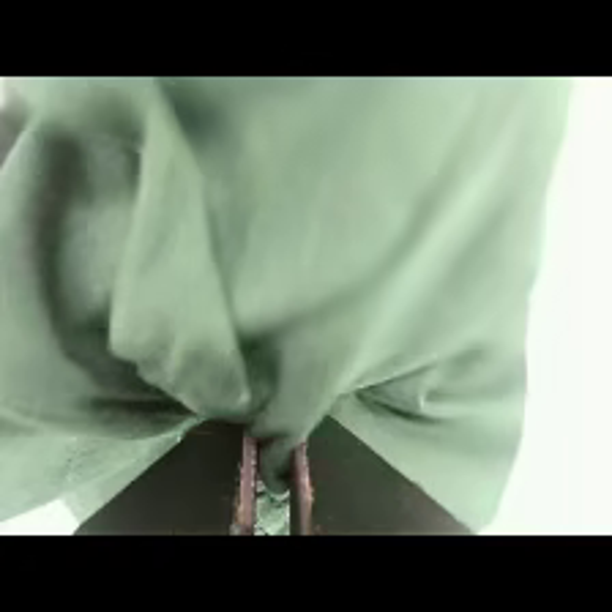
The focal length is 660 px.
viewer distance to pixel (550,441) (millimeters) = 340
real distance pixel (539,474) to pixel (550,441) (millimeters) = 19
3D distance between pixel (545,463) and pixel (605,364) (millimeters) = 60
